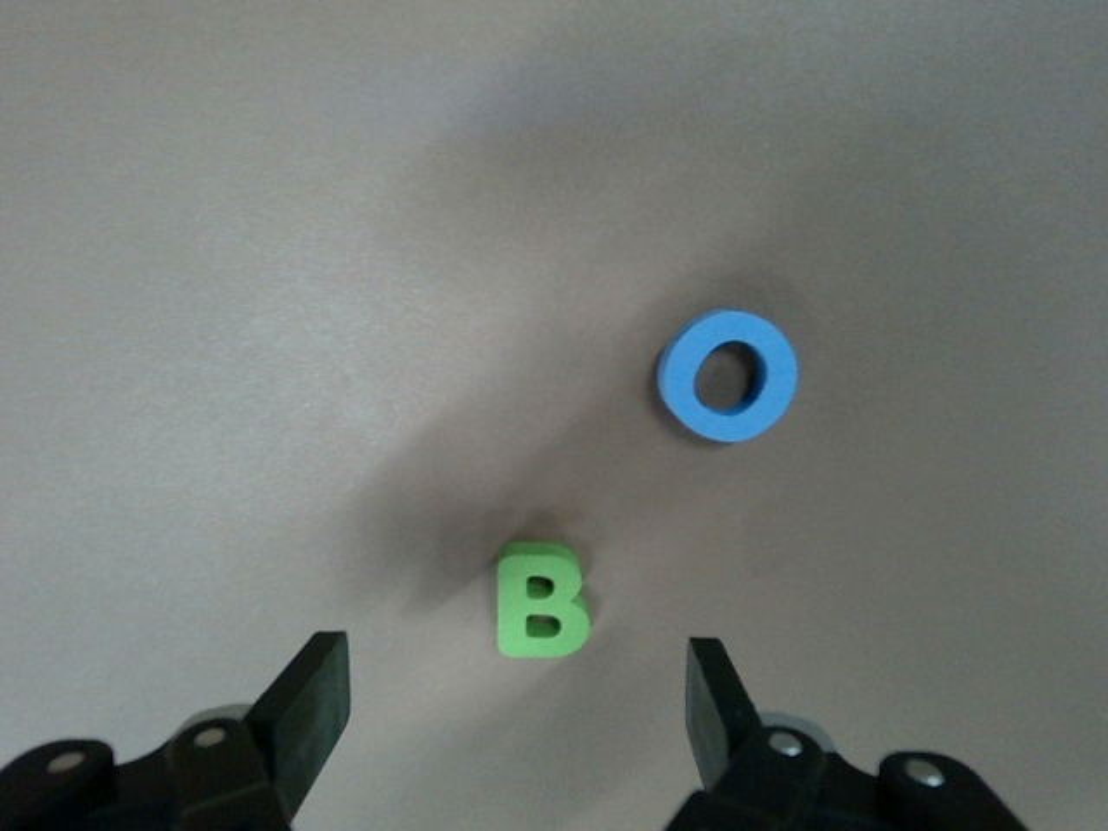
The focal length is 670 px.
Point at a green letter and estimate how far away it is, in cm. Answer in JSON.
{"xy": [541, 605], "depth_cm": 18.4}
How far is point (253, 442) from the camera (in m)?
0.18
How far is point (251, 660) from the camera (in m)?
0.19
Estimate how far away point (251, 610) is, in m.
0.19
